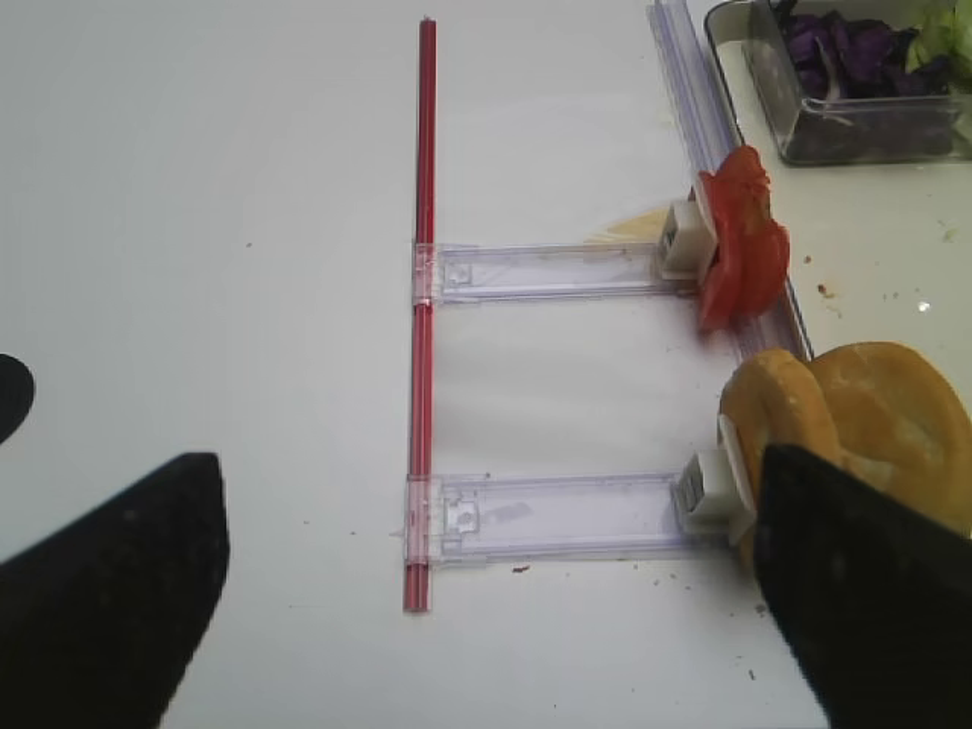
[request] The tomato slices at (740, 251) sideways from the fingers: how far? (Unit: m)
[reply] Right: 0.122 metres.
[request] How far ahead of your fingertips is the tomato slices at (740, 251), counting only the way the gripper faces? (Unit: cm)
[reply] 24.1 centimetres.
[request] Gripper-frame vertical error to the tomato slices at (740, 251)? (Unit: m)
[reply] Down: 0.025 metres.
